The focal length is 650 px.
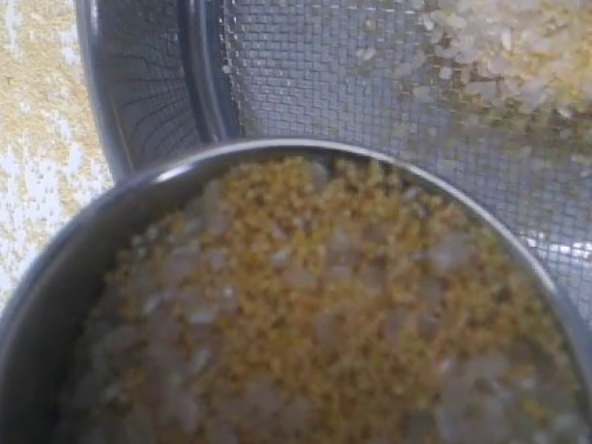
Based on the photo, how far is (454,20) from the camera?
0.162 meters

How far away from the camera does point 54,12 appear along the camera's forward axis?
0.798ft

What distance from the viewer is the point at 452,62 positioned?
0.545 feet

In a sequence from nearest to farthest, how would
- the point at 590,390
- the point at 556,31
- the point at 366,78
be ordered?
1. the point at 590,390
2. the point at 556,31
3. the point at 366,78

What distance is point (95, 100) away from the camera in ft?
0.561

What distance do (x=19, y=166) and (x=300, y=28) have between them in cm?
16.7

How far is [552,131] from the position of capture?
0.528ft

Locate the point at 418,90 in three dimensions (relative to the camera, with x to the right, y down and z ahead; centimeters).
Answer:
(3.2, -3.5, 17.3)

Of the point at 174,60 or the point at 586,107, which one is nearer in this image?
the point at 586,107

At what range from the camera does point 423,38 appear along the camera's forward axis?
6.59 inches

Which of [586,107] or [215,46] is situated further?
[215,46]

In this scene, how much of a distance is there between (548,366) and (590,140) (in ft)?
0.317

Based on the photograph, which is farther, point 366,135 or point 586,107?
point 366,135

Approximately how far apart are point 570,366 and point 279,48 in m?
0.134

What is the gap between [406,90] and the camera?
0.574 ft

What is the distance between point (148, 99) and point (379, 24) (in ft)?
0.221

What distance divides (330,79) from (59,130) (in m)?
0.135

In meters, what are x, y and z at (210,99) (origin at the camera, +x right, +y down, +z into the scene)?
(-0.027, -0.038, 0.201)

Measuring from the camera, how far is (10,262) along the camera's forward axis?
320mm

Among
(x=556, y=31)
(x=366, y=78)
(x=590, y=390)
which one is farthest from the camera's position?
(x=366, y=78)

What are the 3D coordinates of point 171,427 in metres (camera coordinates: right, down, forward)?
(-0.014, 0.023, 0.076)

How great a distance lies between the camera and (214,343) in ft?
0.265
